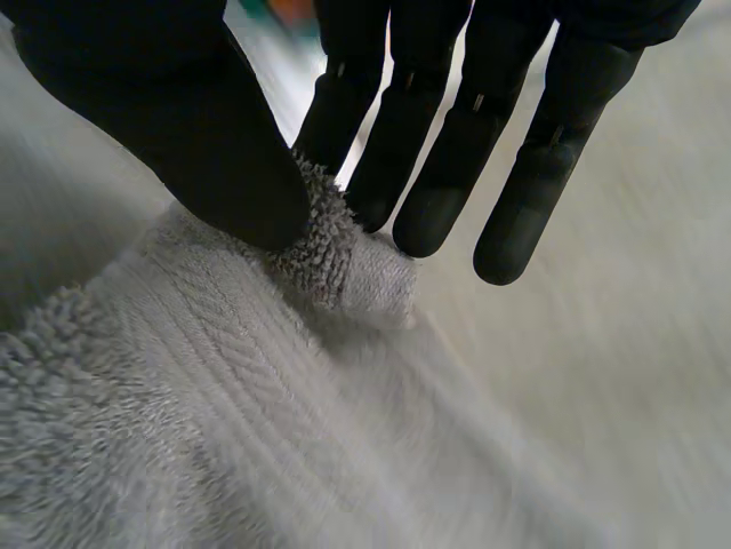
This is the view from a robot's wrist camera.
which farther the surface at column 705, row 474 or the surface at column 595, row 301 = the surface at column 595, row 301
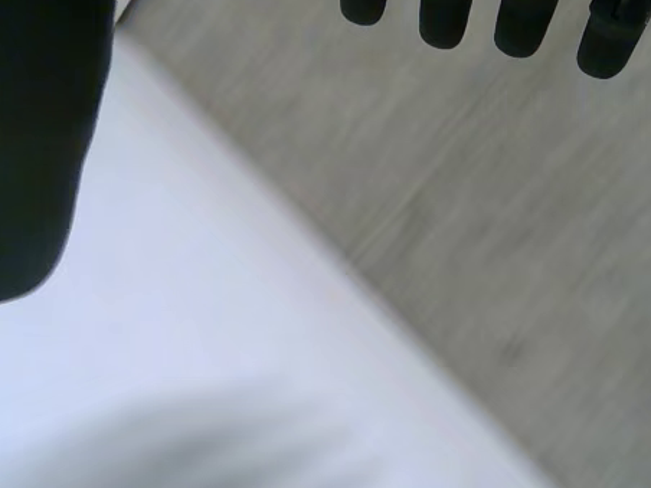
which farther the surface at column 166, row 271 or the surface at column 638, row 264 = the surface at column 638, row 264
